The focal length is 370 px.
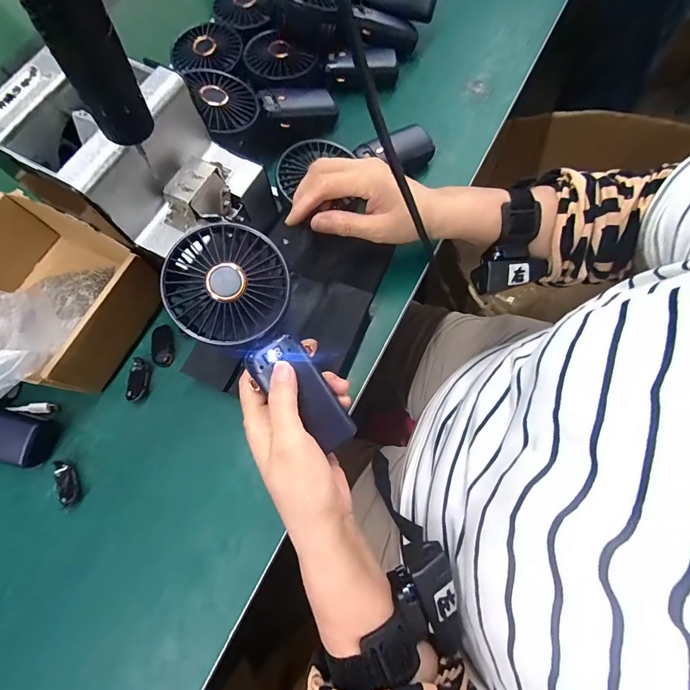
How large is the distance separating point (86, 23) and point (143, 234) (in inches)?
6.27

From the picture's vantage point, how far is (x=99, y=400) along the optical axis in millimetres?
361

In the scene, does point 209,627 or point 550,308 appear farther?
point 550,308

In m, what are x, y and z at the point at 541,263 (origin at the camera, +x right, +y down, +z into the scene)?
(0.199, -0.082, 0.370)

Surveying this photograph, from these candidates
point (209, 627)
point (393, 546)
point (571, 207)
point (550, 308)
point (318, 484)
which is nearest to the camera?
point (318, 484)

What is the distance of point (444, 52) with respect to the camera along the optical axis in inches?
18.61

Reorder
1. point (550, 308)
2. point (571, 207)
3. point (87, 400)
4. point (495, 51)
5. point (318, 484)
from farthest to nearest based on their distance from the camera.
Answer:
point (550, 308), point (495, 51), point (87, 400), point (571, 207), point (318, 484)

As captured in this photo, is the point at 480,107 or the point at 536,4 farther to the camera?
the point at 536,4

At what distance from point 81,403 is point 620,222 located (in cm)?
53.4

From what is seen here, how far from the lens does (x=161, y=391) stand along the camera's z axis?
35.5 centimetres

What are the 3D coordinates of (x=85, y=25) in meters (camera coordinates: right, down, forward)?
(-0.132, -0.163, 0.186)

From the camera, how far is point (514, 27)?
1.644 feet

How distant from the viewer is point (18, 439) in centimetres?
33.0

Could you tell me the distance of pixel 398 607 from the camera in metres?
0.250

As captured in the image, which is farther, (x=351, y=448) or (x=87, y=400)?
(x=351, y=448)

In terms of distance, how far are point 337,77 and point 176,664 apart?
24.41 inches

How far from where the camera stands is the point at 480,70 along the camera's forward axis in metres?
0.463

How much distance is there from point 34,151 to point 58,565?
0.352 metres

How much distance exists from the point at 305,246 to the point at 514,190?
0.700 ft

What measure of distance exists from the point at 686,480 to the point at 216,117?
0.471 m

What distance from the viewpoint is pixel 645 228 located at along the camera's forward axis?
30.6 centimetres

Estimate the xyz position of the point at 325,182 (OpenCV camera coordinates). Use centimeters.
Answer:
(-1.6, -13.2, 29.6)

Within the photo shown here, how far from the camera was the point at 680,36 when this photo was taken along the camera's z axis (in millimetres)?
1113
